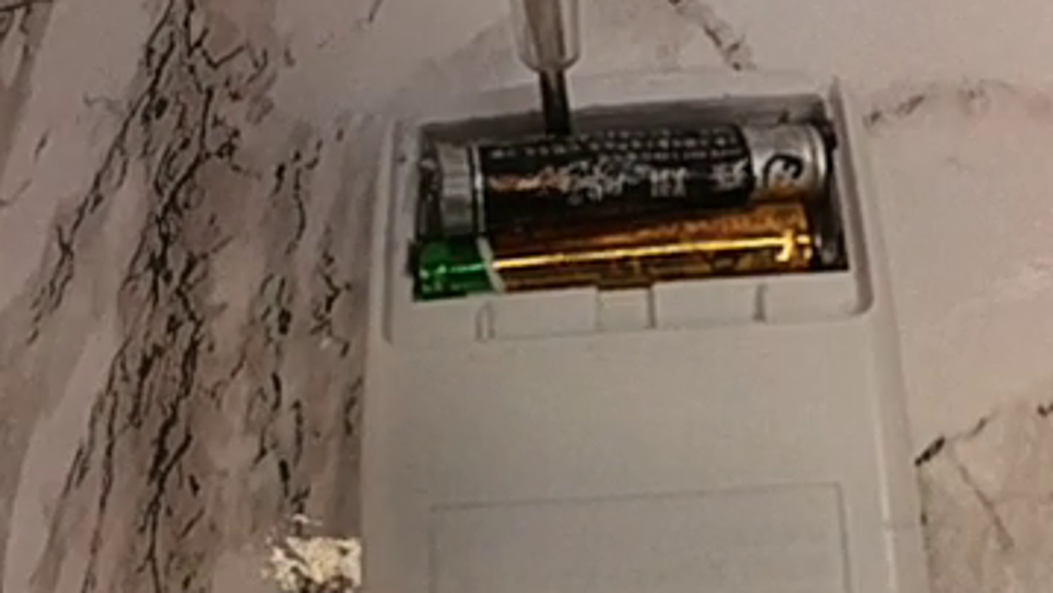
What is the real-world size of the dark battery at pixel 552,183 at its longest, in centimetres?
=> 4.3
